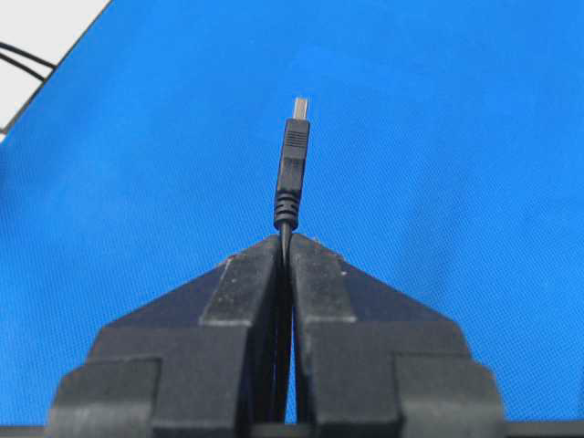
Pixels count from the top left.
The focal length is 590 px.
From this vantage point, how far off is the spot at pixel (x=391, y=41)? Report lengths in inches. 13.0 in.
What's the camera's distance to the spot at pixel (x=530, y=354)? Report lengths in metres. 0.238 m.
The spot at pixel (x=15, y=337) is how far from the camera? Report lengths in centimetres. 24.7 cm.
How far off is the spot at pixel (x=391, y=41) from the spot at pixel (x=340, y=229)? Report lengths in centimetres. 12.4 cm.
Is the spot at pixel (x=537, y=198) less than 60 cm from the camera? Yes.
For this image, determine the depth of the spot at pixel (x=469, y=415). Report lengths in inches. 3.1 in.
